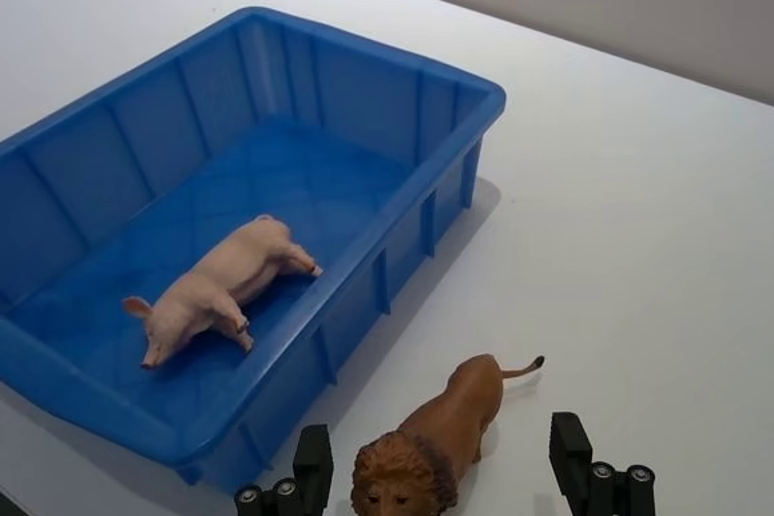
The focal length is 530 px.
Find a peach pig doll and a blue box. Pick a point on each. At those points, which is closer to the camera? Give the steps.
Peach pig doll: at (219, 289), depth ≈ 24.0 cm
Blue box: at (387, 84), depth ≈ 30.6 cm
Depths: 24.0 < 30.6
Closer to the camera: peach pig doll
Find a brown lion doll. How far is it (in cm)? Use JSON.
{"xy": [424, 445], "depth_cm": 16.2}
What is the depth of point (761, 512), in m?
0.219
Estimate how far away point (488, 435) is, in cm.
23.5
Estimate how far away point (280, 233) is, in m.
0.262
